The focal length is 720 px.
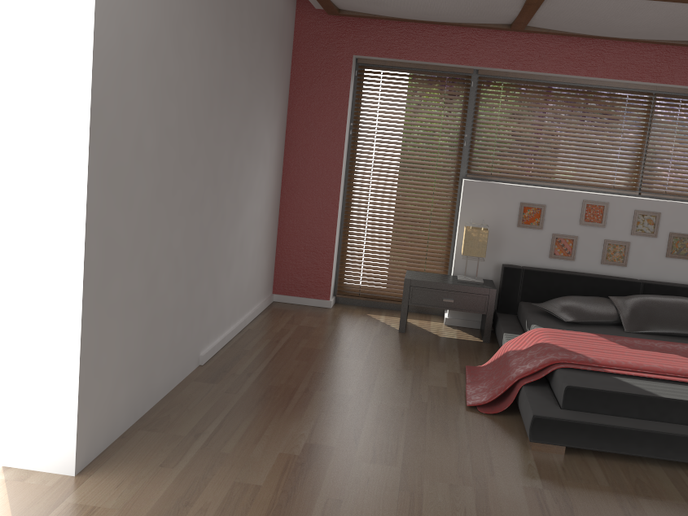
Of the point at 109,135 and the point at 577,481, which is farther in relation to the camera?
the point at 577,481

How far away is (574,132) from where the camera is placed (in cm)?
585

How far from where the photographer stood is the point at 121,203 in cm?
302

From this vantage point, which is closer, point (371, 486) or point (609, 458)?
point (371, 486)

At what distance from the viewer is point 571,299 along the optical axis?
16.8 feet

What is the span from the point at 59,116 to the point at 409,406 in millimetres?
2331

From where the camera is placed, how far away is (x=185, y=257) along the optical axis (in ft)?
12.7

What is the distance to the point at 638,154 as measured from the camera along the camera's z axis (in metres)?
5.83

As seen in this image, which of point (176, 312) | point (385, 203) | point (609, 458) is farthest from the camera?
point (385, 203)

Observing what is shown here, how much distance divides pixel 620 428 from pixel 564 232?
8.35 feet

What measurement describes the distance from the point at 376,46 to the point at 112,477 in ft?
13.3

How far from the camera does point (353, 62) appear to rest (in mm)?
5911

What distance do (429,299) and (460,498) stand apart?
2.62 m

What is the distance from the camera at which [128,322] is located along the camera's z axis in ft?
10.6

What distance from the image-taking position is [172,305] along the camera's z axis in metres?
3.76

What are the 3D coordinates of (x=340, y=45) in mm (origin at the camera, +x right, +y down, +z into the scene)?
(-25, -1714, 5831)

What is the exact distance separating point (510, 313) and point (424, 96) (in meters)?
1.94

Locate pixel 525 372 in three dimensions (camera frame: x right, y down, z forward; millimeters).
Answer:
(1006, 634, 3967)

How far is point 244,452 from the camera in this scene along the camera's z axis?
323 centimetres

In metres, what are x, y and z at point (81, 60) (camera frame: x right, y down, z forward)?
(-0.94, -0.71, 2.64)

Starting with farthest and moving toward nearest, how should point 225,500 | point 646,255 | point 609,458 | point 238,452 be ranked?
point 646,255 → point 609,458 → point 238,452 → point 225,500

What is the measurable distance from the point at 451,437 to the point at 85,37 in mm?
2442

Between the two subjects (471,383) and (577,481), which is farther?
(471,383)
